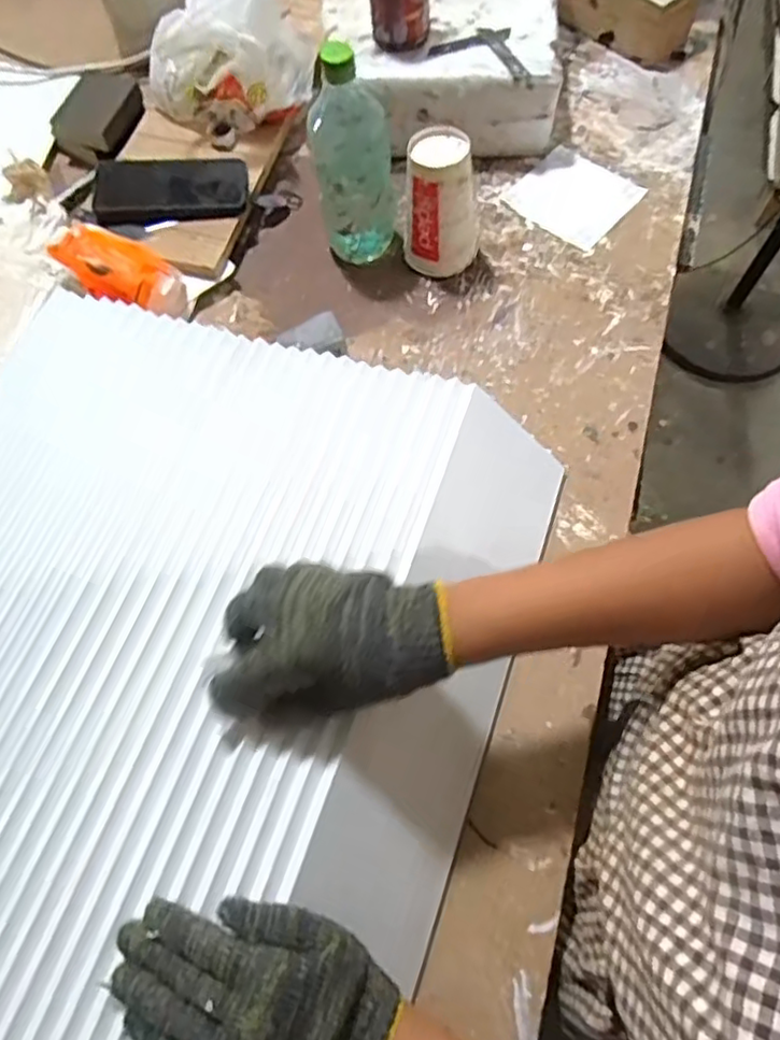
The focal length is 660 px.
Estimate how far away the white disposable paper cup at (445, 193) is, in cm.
69.9
